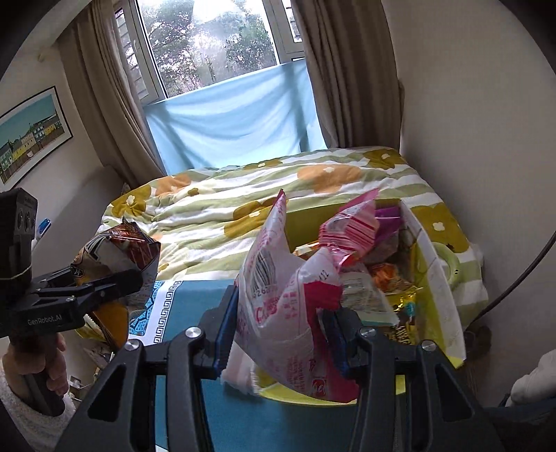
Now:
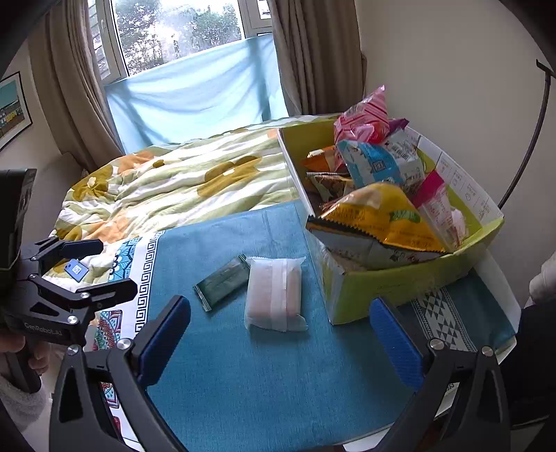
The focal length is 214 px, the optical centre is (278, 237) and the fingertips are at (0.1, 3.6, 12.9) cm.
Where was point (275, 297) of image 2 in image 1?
[242, 370]
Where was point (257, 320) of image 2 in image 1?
[228, 381]
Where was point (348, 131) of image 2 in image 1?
[325, 247]
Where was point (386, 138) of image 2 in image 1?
[367, 255]
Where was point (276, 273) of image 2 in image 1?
[246, 357]
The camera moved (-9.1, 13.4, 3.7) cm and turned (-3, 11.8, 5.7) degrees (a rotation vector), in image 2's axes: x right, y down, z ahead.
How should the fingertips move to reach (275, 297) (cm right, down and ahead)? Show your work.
Match in image 1: (242, 370)
Lens distortion: too large to triangulate
Estimated depth ≈ 24.4 cm
Right of the camera ≈ -0.3 cm
Down from the camera ≈ 7.1 cm
Offset = (right, down, depth) - fingertips = (-0.3, 7.1, 24.4) - (0.1, 3.6, 12.9) = (-0.4, 3.5, 11.5) cm
Is that point where the fingertips would close? no
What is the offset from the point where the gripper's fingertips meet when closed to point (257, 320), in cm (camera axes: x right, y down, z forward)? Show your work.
Match in image 1: (228, 381)
Lens distortion: too large to triangulate
Estimated depth ≈ 24.0 cm
Right of the camera ≈ -2.5 cm
Down from the camera ≈ 9.9 cm
Offset = (right, down, depth) - fingertips = (-2.5, 9.9, 24.0) - (0.1, 3.6, 12.9) = (-2.6, 6.3, 11.1) cm
Is that point where the fingertips would close? no
